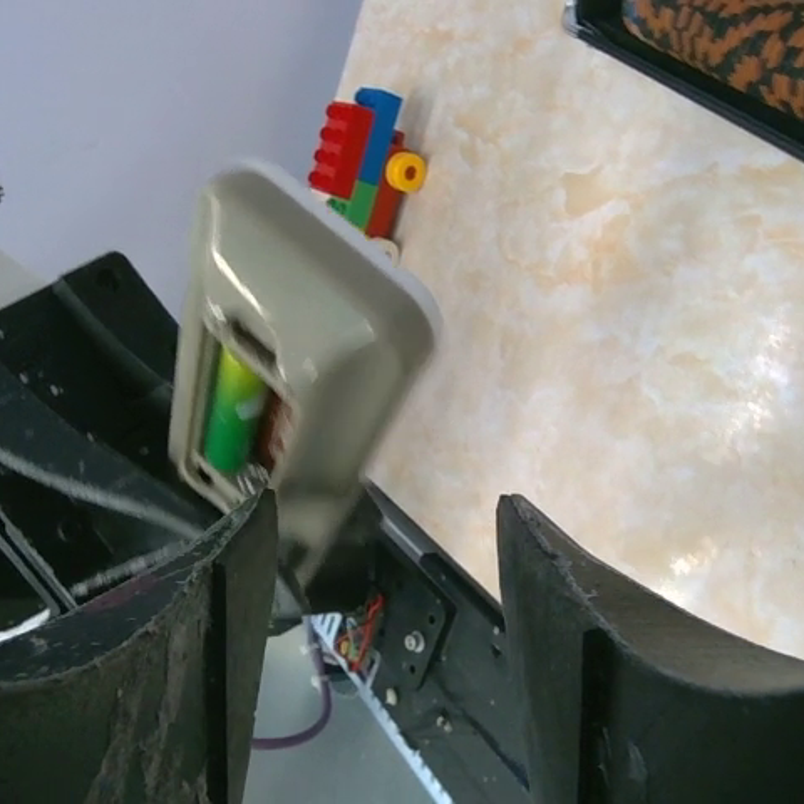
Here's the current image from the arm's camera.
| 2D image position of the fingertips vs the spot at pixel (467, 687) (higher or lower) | Higher. |
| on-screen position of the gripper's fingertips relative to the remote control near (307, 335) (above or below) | Below. |
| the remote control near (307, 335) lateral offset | 1.2 centimetres left. |
